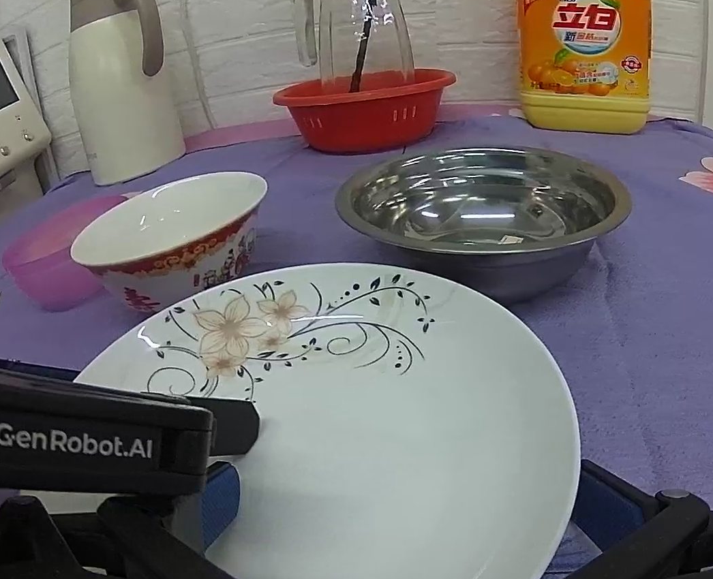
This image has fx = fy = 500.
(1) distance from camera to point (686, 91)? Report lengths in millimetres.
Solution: Approximately 525 millimetres.
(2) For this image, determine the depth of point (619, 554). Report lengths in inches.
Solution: I'd estimate 2.4 inches.
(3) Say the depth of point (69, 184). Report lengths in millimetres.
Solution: Roughly 630 millimetres.
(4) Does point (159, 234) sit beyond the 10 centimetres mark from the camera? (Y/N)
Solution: Y
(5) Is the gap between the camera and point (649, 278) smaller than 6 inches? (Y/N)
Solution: N
